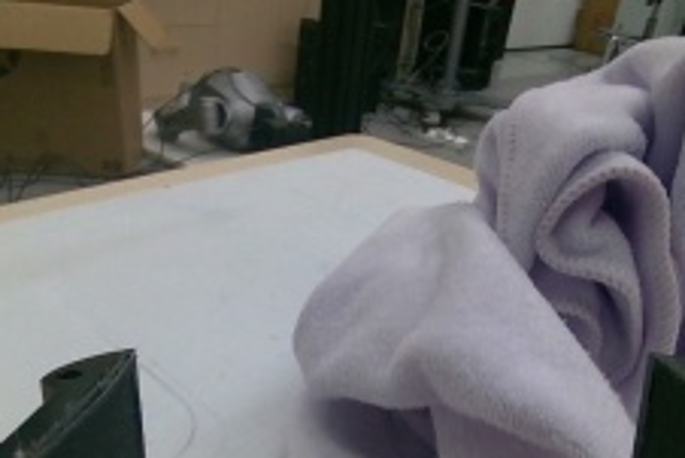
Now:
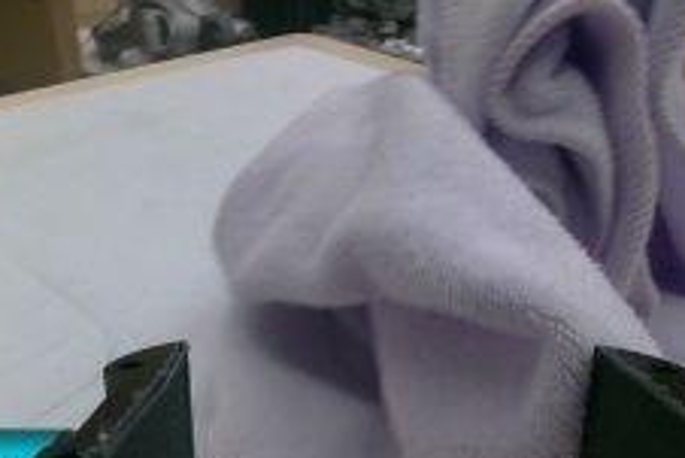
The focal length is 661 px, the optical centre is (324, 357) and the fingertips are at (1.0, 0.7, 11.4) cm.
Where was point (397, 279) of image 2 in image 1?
[453, 394]
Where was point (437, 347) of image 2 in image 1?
[487, 450]
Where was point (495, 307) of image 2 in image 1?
[528, 428]
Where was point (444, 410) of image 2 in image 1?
out of view
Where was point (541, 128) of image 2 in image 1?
[581, 267]
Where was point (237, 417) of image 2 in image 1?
out of view
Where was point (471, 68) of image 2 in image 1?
[523, 214]
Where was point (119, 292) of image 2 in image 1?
[200, 375]
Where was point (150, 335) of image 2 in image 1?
[228, 414]
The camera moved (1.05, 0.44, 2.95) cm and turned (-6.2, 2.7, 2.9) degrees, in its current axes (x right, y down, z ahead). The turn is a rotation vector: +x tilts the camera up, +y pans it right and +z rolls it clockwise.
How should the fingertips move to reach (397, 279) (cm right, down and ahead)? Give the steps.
In image 1: (453, 394)
Lens distortion: small
With the camera's turn undone = (453, 394) rotated by (6.2, -2.7, -2.9) degrees = (421, 317)
Shift in y = 317 - 279 = 38 px
Pixels from centre = 317 - 357 = -40 px
Depth = (focal length · move down - pixels from centre · move ahead) / shift = (661 · 0.44 - (-40) · 2.95) / 38 = (290.84 - (-118)) / 38 = 408.84 / 38 = 10.8 cm
Right of the camera = (x - centre x) · depth / focal length = (397 - 324) · 10.8 / 661 = 1.2 cm
Down from the camera = (y - centre y) · depth / focal length = (279 - 357) · 10.8 / 661 = -1.3 cm
From the fingertips = (right, down, depth) - fingertips = (1.2, -1.3, 10.8) - (1.0, 0.7, 11.4) = (0.2, -2.0, -0.6) cm
Between the fingers? no
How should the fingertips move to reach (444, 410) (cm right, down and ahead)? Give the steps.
In image 1: out of view, so can't triangulate
Estimated depth ≈ 12.4 cm
Right of the camera = (x - centre x) · depth / focal length = (444 - 324) · 12.4 / 661 = 2.3 cm
Down from the camera = (y - centre y) · depth / focal length = (410 - 357) · 12.4 / 661 = 1.0 cm
From the fingertips = (right, down, depth) - fingertips = (2.3, 1.0, 12.4) - (1.0, 0.7, 11.4) = (1.3, 0.3, 1.0) cm
Between the fingers? maybe
